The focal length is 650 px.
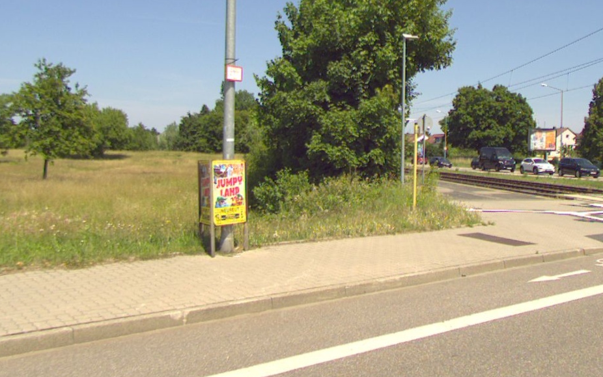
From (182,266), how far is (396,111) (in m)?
16.9

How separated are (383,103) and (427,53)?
483 centimetres

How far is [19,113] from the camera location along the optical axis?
145 ft

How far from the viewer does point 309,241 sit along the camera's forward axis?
32.6 feet

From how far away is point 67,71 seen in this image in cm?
4516

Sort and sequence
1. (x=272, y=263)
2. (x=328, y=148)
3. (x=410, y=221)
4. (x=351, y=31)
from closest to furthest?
(x=272, y=263) < (x=410, y=221) < (x=328, y=148) < (x=351, y=31)

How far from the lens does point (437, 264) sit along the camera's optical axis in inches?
334

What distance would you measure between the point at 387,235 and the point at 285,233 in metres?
1.81

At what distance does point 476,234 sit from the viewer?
11.3m

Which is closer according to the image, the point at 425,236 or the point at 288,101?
the point at 425,236

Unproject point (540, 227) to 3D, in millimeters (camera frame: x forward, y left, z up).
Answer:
(12654, -4736, -740)

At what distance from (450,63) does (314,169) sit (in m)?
7.30

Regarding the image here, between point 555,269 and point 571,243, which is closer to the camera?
point 555,269

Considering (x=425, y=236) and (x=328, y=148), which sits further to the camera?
(x=328, y=148)

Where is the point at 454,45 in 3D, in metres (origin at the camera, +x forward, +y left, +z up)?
(26.49, -6.40, 5.72)

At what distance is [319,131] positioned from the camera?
2344cm

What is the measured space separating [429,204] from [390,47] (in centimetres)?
1000

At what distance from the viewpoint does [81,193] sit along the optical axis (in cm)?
3263

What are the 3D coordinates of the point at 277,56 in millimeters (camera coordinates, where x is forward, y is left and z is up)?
(27224, 971, 5395)

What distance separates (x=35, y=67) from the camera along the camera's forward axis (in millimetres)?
44553

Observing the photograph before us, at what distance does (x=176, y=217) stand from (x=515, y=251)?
16.7 ft

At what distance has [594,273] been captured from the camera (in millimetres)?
8384

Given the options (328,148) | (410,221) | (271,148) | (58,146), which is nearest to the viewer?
(410,221)
